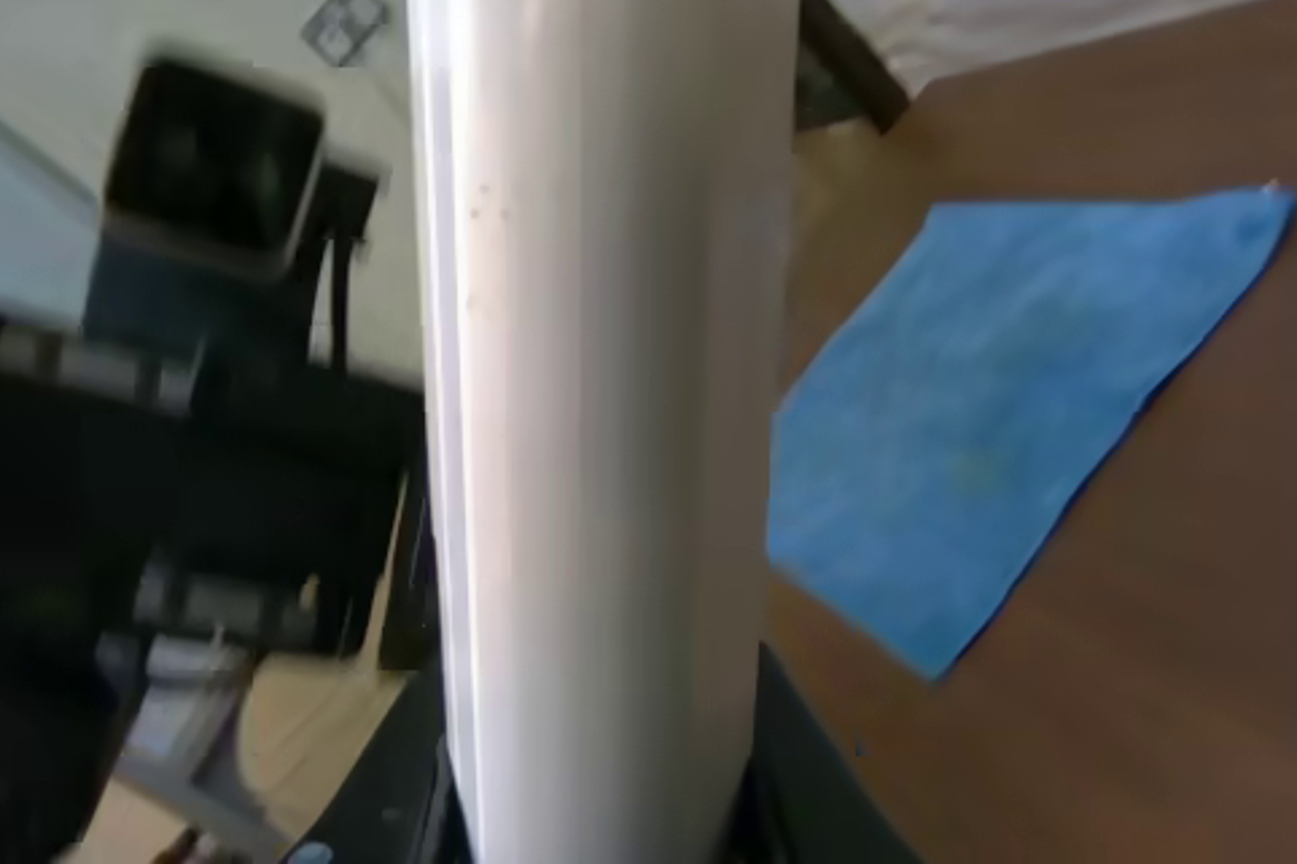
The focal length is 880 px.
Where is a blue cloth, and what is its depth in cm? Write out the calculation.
Location: (964, 402)
Opposite edges: (820, 595), (1124, 204)
Apparent span = √((1124 - 820)² + (595 - 204)²) = 495 px
Actual span ≈ 30.4 cm
Distance from the camera = focal length · actual span / apparent span = 880 · 30.4 / 495 = 54.0 cm
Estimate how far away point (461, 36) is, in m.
0.056
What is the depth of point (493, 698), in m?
0.065
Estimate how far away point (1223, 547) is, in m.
0.359
